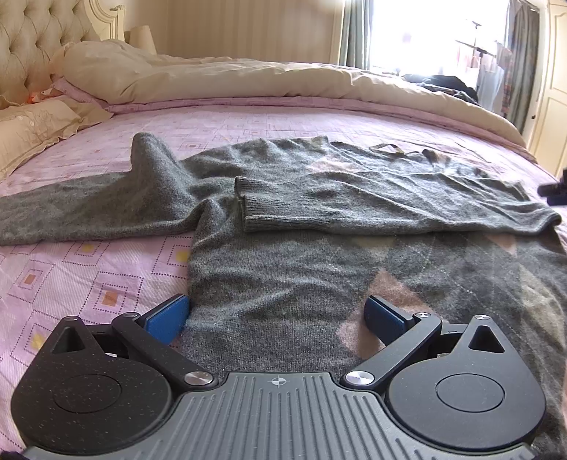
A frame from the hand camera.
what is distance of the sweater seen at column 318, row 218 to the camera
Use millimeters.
Approximately 191 mm.
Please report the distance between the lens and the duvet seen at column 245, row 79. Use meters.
Approximately 0.608 m.
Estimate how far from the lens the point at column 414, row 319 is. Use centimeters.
Approximately 9.5 cm.
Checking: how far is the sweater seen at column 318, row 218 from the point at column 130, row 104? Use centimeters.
Approximately 67.7 cm.
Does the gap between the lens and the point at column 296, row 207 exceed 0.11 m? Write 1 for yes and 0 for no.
1
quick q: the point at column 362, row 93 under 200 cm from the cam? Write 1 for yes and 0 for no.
1
